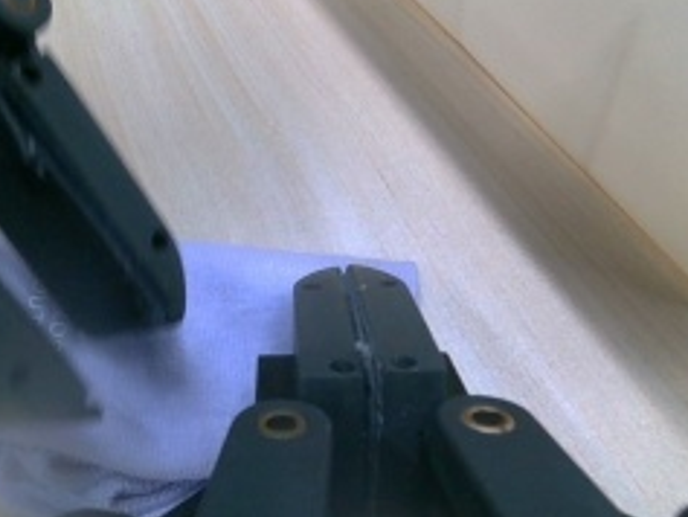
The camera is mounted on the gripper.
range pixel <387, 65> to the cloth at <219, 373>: 12.3cm.
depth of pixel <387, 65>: 19.0cm.
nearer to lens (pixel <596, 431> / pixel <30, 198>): Pixel <30, 198>.
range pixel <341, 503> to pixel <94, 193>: 5.0cm.
